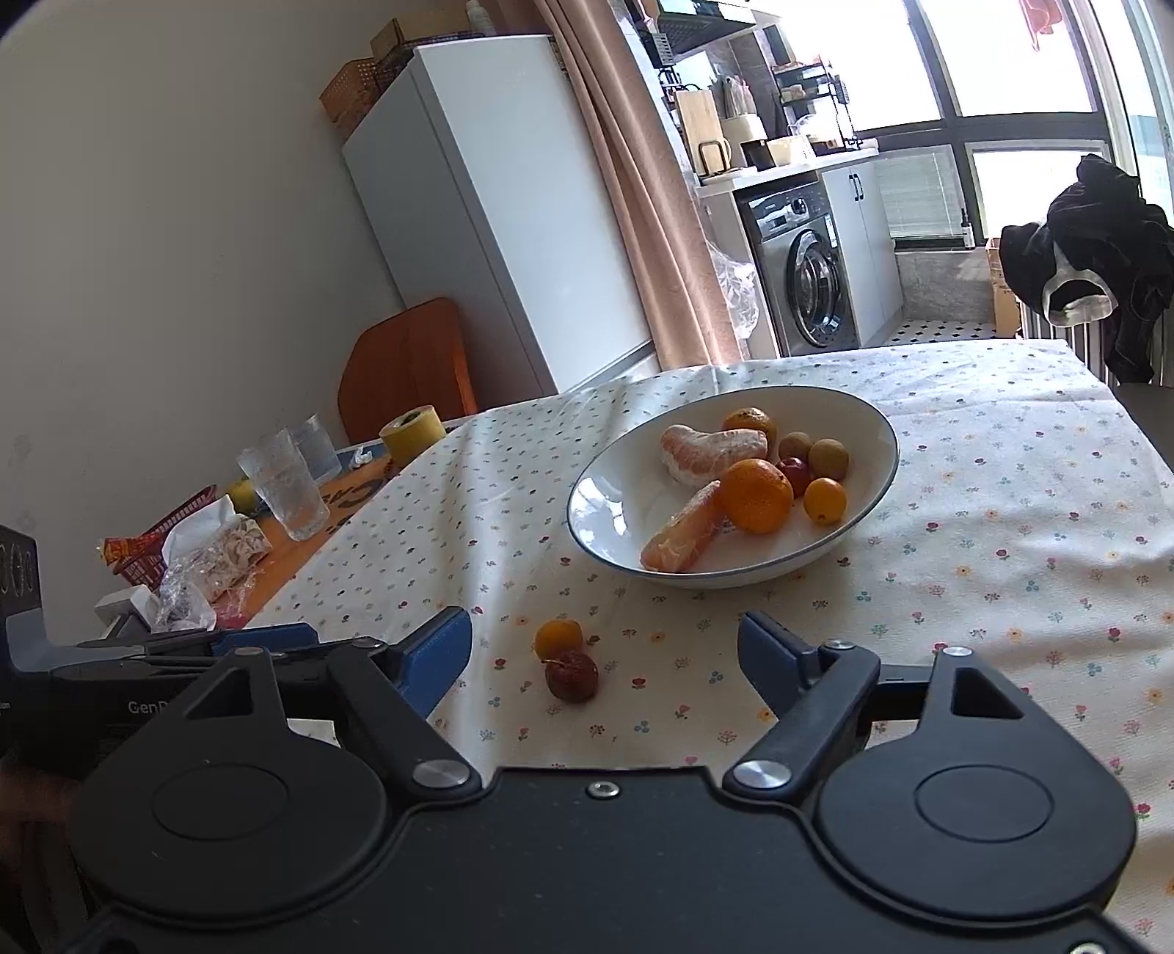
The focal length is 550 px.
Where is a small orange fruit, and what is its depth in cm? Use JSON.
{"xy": [558, 637], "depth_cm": 27.5}
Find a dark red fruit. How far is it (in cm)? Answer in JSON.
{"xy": [571, 676], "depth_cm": 24.6}
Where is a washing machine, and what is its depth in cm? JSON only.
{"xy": [808, 276], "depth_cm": 175.7}
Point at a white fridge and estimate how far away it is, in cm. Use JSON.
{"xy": [500, 213], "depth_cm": 102.1}
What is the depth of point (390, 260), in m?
1.350
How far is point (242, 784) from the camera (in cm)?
4.7
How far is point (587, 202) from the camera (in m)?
1.159
